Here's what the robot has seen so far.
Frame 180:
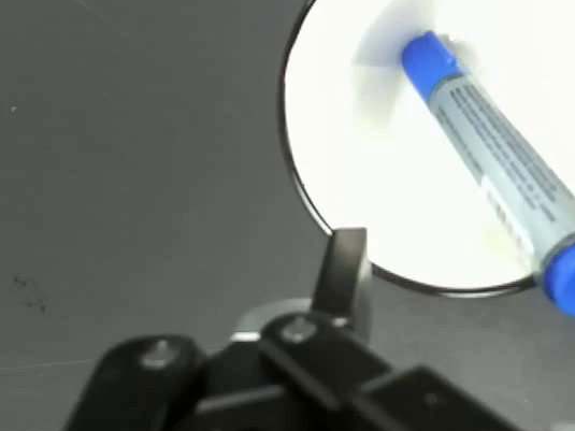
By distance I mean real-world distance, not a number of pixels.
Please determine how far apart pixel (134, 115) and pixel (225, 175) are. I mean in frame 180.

About 45 millimetres

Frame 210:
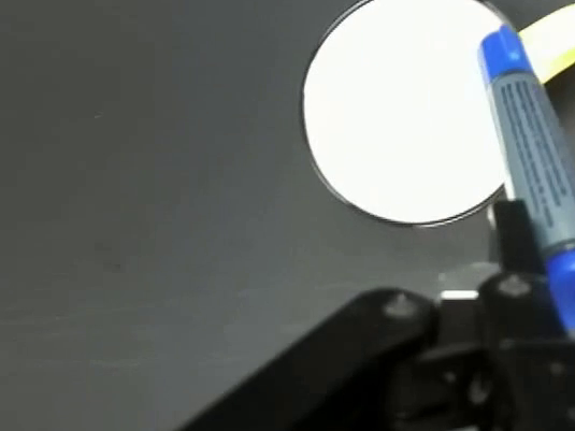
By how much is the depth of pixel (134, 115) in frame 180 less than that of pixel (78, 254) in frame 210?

138 millimetres

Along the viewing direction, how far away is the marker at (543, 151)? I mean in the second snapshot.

About 183 millimetres

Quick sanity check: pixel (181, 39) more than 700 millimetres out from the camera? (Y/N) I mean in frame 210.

N

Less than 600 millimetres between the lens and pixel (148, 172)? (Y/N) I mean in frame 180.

Y

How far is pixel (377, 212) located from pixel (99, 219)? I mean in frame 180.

About 167 millimetres

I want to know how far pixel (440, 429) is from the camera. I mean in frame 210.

About 124 millimetres

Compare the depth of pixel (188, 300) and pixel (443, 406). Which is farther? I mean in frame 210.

Pixel (188, 300)

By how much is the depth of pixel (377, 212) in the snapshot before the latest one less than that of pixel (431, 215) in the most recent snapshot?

102 millimetres

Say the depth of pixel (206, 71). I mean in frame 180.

About 309 millimetres

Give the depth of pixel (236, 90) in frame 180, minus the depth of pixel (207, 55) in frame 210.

-121 millimetres

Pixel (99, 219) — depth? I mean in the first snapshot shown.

About 334 millimetres

